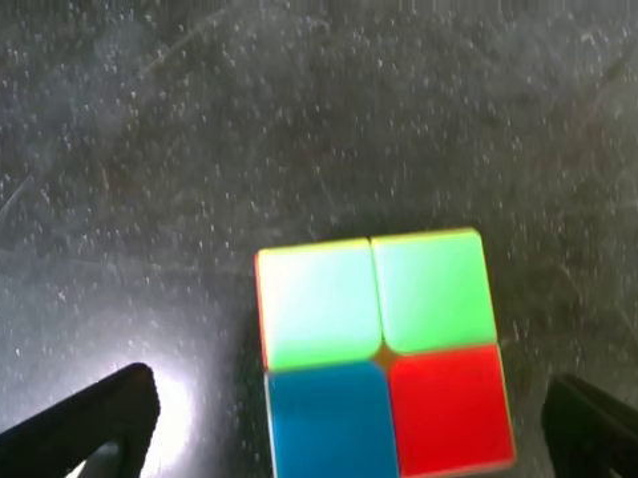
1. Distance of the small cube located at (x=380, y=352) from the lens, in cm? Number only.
8.7
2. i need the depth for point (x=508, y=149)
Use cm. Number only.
14.8
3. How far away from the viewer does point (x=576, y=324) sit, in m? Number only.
0.137
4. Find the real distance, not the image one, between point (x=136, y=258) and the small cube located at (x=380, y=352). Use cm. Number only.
8.9
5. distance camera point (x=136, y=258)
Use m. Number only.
0.141
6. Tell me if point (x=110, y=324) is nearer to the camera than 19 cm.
yes
